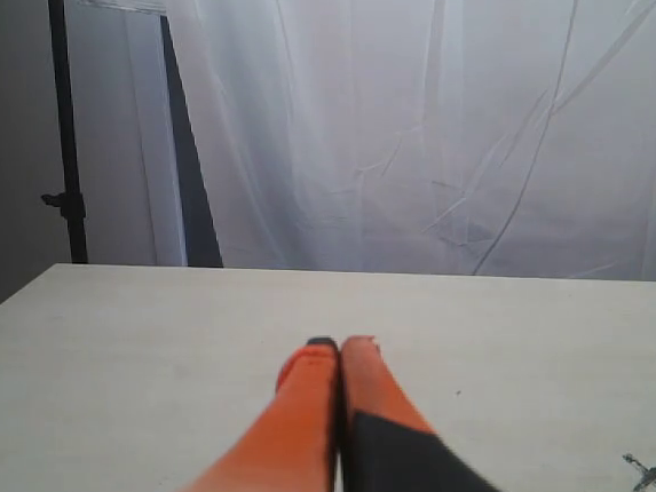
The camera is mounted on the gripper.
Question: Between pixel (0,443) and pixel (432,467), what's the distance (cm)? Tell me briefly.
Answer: approx 46.4 centimetres

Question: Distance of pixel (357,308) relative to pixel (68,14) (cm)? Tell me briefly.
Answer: Around 66.3 centimetres, point to point.

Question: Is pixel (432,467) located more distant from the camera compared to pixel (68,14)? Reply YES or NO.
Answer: NO

